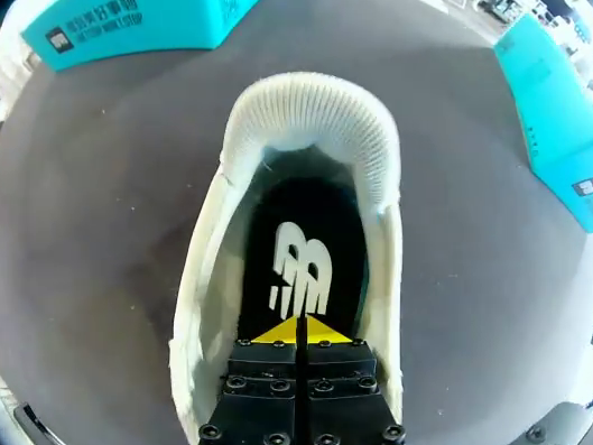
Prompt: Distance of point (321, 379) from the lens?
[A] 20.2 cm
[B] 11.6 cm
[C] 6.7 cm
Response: [C] 6.7 cm

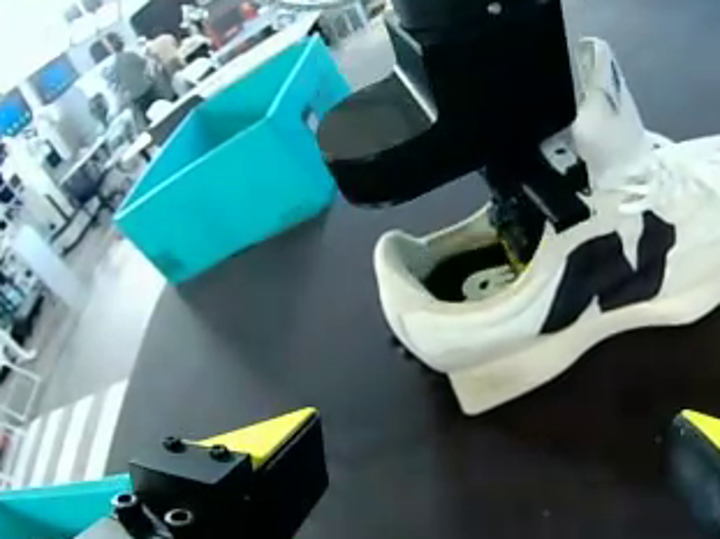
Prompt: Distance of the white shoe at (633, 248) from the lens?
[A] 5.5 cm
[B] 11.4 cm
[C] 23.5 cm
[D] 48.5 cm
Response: [C] 23.5 cm

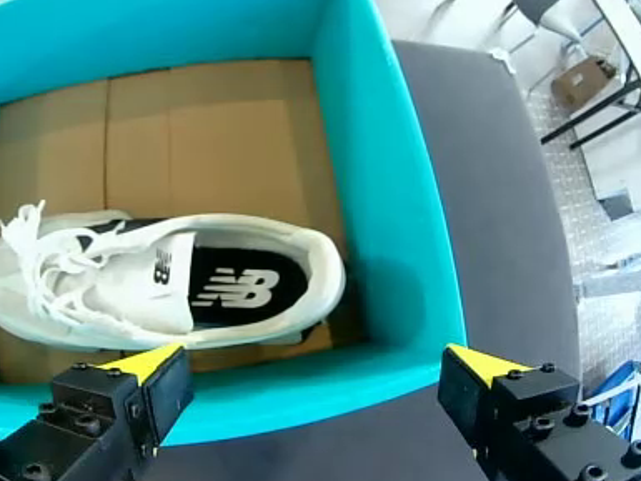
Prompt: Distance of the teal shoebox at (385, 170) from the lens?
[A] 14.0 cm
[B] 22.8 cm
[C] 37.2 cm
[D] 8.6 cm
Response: [B] 22.8 cm

